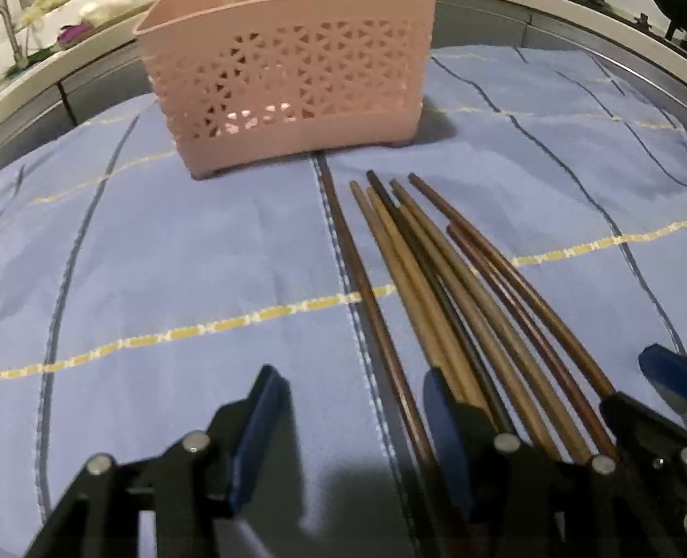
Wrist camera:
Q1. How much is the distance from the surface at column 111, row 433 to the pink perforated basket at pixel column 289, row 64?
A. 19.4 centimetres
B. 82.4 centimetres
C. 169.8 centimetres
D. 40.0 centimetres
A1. A

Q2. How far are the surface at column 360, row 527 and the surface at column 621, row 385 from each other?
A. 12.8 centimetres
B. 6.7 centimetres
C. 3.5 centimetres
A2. A

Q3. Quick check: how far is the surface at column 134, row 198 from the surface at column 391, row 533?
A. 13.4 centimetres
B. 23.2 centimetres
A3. B

